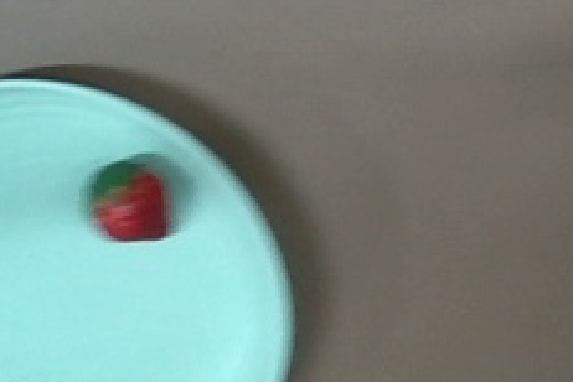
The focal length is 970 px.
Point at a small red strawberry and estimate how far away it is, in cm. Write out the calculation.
Position in the image: (125, 189)
Endpoints: (128, 162), (128, 241)
Span in the image = 241 - 162 = 79 px
Real span ≈ 3.1 cm
Depth = focal length · real span / span in the image = 970 · 3.1 / 79 = 38.1 cm
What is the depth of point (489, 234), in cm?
40.5
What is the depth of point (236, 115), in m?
0.392
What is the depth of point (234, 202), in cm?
38.0
